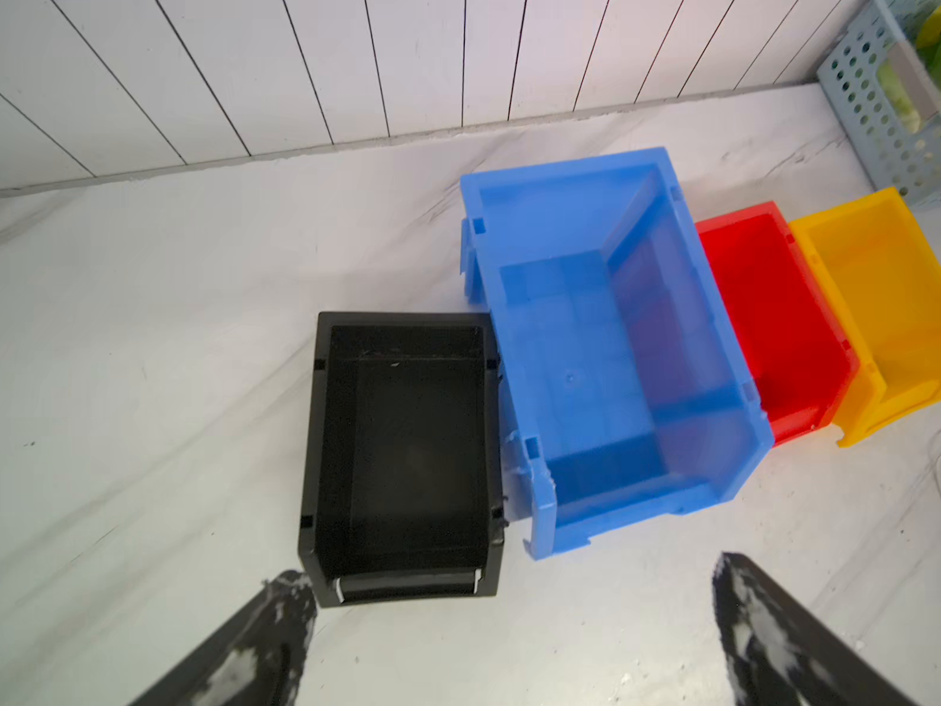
### how far is the hand from the red bin at (776, 306) at the finger tips
Estimated at 13.8 in.

### how much distance between gripper fingers and the black bin at (332, 431)
Something like 7.7 in.

### If the end effector travels 5 in straight along where it's pointed, does it stop short of the larger blue bin at (578, 184)?
yes

### Vertically, in the tool's frame, how far is it from the tool tip's line to the larger blue bin at (578, 184)?
It's 2.5 in up.

